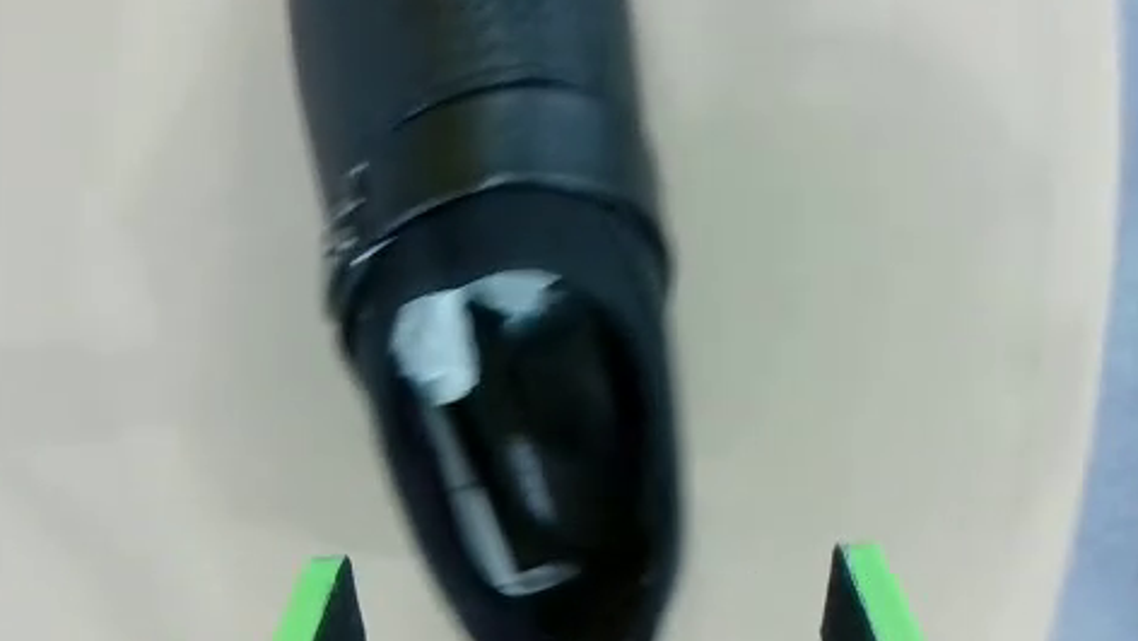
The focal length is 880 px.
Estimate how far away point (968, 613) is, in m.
0.306
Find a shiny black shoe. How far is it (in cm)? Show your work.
Pixel: (461, 8)
Opposite edges: (330, 240), (655, 196)
Span in pixels = sqrt((655 - 330)^2 + (240 - 196)^2) = 328 px
Physical span ≈ 6.7 cm
Distance = focal length * physical span / span in pixels = 880 * 6.7 / 328 = 18.0 cm
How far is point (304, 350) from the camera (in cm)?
25.9
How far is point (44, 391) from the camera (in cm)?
25.6
